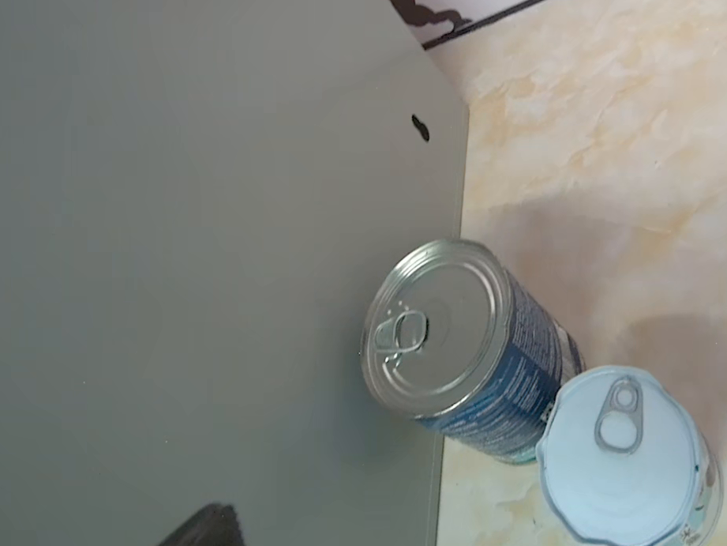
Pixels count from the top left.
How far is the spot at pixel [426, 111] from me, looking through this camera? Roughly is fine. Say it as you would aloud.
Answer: forty-one centimetres
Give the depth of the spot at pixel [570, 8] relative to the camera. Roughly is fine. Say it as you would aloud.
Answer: forty-five centimetres
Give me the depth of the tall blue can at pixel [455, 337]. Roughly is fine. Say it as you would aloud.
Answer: twenty-five centimetres
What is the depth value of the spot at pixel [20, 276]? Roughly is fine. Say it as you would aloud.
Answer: twenty centimetres
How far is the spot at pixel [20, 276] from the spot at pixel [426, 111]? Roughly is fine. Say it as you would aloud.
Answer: twenty-nine centimetres
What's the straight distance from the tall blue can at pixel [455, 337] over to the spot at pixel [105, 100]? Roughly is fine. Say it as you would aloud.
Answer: seventeen centimetres
